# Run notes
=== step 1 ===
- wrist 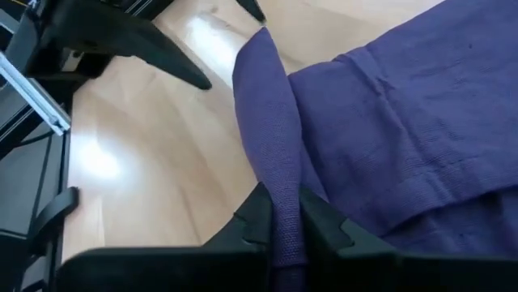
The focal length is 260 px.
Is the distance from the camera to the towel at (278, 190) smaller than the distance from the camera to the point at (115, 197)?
yes
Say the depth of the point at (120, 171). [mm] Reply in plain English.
About 180 mm.
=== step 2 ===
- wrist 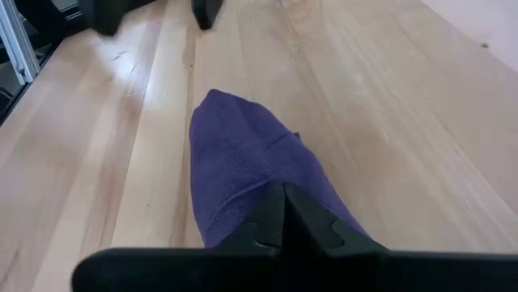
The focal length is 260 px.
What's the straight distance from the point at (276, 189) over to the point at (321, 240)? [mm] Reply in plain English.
approx 37 mm
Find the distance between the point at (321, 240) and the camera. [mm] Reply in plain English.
About 63 mm from the camera.
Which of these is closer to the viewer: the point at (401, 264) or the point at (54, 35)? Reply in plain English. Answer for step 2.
The closer one is the point at (401, 264).
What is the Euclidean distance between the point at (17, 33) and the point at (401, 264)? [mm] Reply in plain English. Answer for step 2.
It comes to 478 mm.
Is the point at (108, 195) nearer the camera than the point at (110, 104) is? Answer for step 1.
yes
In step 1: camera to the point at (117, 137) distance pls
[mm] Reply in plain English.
I'd say 202 mm.
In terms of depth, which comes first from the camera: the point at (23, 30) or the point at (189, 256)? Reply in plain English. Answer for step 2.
The point at (189, 256) is nearer.
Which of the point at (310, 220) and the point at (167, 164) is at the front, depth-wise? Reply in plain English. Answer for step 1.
The point at (310, 220) is closer.
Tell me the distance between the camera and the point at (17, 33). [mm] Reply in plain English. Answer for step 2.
Somewhere near 338 mm.
